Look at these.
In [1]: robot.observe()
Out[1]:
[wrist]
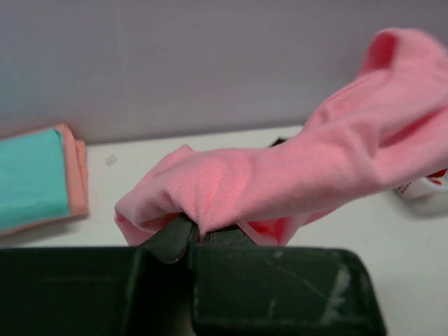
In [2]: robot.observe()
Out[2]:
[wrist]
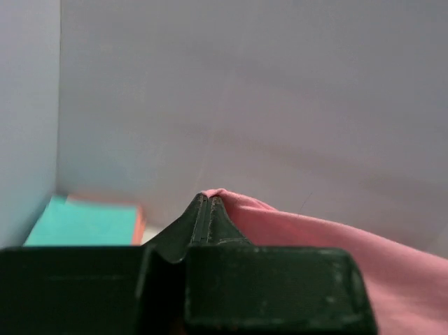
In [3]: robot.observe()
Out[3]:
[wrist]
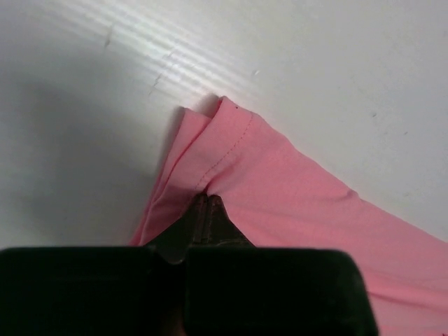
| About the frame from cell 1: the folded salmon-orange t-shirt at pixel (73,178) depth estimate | 51.9 centimetres |
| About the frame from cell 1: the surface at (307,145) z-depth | 12.8 centimetres |
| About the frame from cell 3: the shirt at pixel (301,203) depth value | 17.3 centimetres |
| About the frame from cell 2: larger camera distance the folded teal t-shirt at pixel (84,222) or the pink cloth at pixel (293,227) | the folded teal t-shirt |
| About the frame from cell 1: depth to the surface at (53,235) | 50.3 centimetres |
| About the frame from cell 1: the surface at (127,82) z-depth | 55.5 centimetres |
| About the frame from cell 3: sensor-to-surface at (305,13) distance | 13.8 centimetres |
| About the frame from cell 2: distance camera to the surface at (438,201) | 82.5 centimetres |
